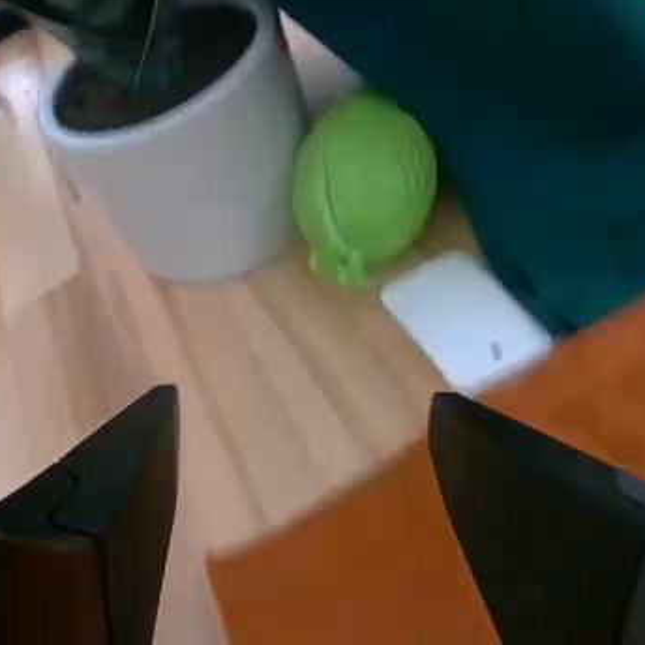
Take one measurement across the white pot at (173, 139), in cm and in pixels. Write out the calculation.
Physical span ~ 8.7 cm
Edges: (105, 209), (299, 78)
Span in pixels = sqrt((299 - 105)**2 + (209 - 78)**2) = 234 px
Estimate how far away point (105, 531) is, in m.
0.06
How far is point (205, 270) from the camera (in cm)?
24.5
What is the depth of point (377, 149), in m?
0.21
